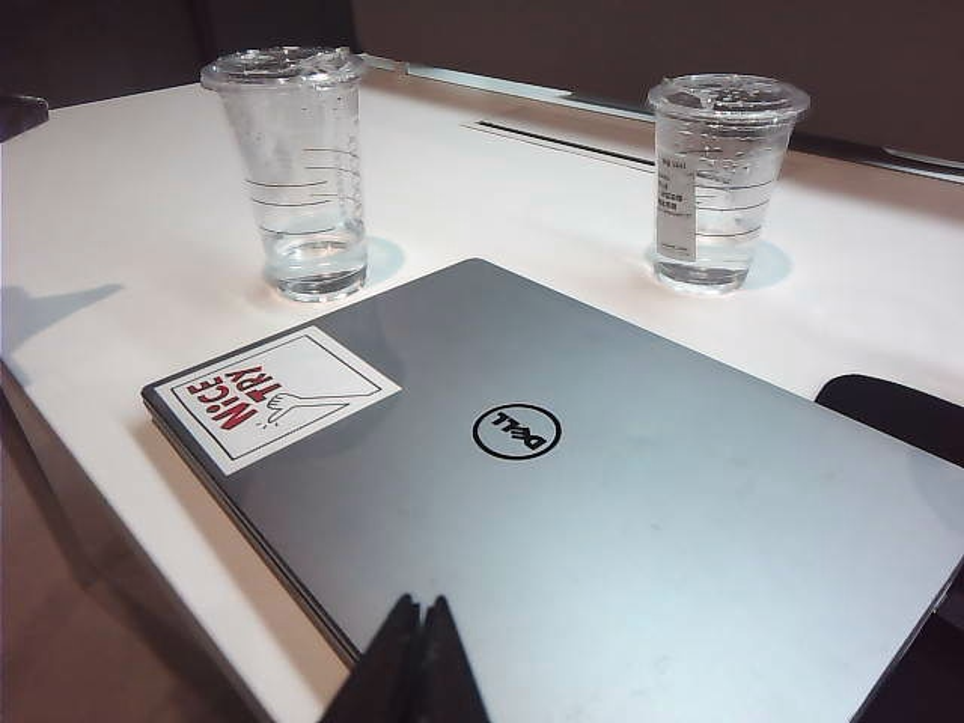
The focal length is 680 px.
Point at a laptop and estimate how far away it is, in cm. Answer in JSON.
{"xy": [657, 538], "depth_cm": 25.1}
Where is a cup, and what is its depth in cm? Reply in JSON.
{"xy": [725, 127], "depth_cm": 39.0}
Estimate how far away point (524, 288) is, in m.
0.422
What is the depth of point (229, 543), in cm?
28.2
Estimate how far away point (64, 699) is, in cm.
96.2
